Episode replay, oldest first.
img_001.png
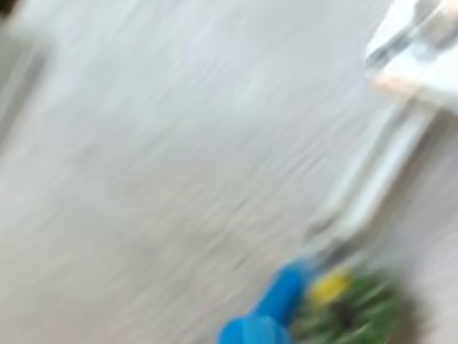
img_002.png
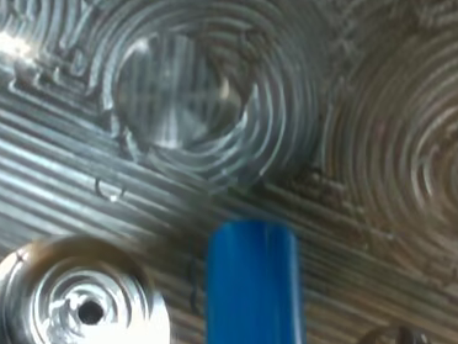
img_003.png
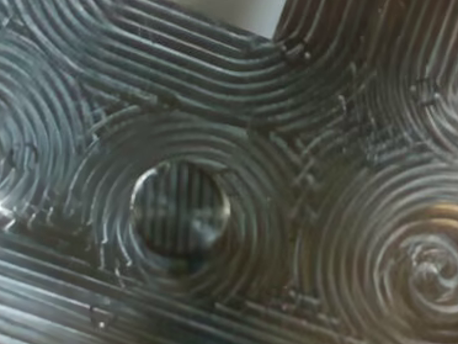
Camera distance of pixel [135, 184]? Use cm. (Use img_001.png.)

Looks like 45.6 centimetres.

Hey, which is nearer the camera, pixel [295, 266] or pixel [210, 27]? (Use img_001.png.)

Pixel [295, 266] is in front.

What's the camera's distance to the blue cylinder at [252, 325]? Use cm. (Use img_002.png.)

The blue cylinder at [252, 325] sits about 10.6 centimetres away.

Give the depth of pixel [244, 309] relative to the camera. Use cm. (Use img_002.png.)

It's 10.8 centimetres away.

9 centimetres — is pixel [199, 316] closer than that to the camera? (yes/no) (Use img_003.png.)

no

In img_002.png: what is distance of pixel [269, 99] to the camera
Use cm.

Roughly 15.1 centimetres from the viewpoint.

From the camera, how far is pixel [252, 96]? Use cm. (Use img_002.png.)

I'd estimate 15.0 centimetres.

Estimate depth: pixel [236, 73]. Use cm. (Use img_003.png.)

17.2 centimetres, roughly.

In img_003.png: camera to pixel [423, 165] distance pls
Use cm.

17.2 centimetres or so.

